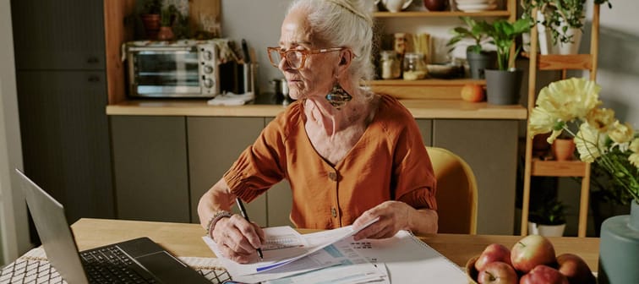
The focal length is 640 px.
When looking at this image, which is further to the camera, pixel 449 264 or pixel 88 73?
pixel 88 73

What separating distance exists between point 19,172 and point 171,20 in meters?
2.37

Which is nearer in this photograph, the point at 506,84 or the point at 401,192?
the point at 401,192

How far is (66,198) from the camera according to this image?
3312 mm

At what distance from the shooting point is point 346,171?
169 centimetres

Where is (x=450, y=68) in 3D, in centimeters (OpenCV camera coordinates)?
(67, -38, 327)

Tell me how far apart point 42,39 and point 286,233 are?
7.31 feet

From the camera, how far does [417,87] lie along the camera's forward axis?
325cm

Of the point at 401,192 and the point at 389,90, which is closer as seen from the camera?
the point at 401,192

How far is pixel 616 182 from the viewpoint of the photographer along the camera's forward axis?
936 mm

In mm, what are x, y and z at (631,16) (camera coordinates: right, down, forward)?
(1552, -624, 3158)

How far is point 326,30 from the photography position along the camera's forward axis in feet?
5.41

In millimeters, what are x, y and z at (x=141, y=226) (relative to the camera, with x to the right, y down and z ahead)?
(-441, 208, 1575)

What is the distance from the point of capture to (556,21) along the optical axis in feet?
9.18

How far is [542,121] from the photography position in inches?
34.8

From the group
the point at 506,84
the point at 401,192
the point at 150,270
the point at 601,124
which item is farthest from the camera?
the point at 506,84

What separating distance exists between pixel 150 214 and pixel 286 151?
174 cm

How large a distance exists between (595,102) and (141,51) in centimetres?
276

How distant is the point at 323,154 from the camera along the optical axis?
5.68ft

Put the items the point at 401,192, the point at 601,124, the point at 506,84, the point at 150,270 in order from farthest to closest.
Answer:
the point at 506,84 → the point at 401,192 → the point at 150,270 → the point at 601,124

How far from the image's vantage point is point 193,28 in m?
3.53

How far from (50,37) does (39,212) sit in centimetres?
226

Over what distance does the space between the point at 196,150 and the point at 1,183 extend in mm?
923
